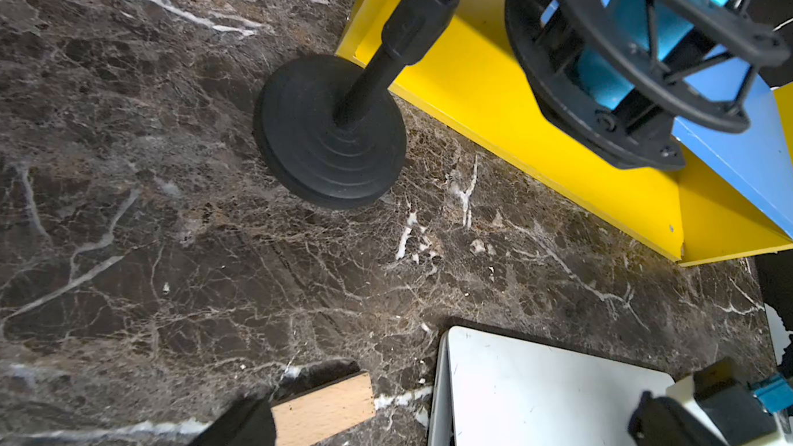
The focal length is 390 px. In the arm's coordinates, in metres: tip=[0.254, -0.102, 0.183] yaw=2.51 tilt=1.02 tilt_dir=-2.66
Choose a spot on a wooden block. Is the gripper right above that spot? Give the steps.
Wooden block: pixel (323, 412)
Going straight down, the gripper lands at: (281, 390)
Gap right in the picture ~ 0.021 m
Gap up in the picture ~ -0.012 m
Picture right, in the arm's axes = (cos(yaw), sin(yaw)) = (cos(2.51), sin(2.51)) = (-0.807, 0.590)
Picture up, in the arm's axes = (-sin(yaw), cos(yaw)) = (-0.590, -0.807)
Move = gap right * picture right + gap up * picture up = 0.021 * (-0.807, 0.590) + (-0.012) * (-0.590, -0.807) = (-0.010, 0.022) m
New position = tip + move = (0.254, -0.102) + (-0.010, 0.022) = (0.244, -0.080) m
Length of the move = sqrt((-0.010)**2 + 0.022**2) = 0.024 m
Lined up (within 0.02 m)? 0.024 >= 0.02, so no
